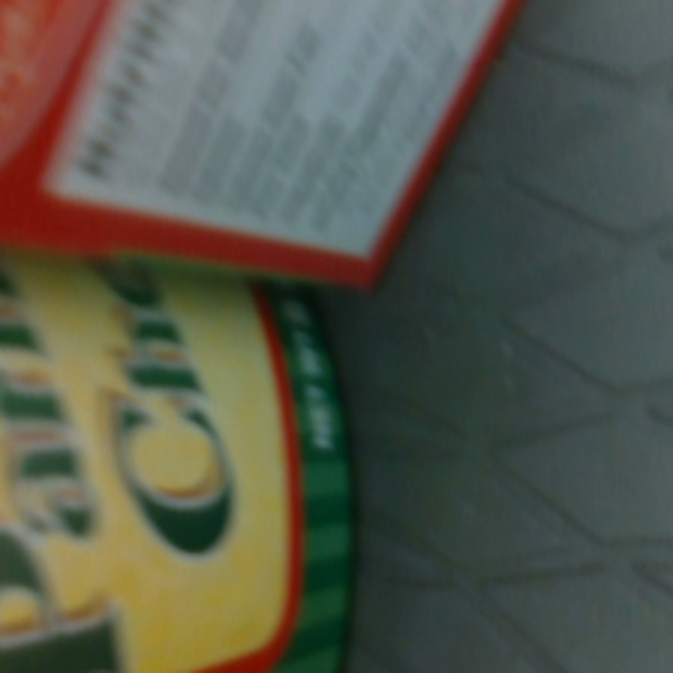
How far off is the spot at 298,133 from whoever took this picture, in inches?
Roughly 2.7 in.

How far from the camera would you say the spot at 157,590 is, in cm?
Roughly 6.7 cm.

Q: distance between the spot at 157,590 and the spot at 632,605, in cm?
Roughly 4.3 cm.

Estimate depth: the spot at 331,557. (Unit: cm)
Roughly 8.6 cm.

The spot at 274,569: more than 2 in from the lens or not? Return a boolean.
True

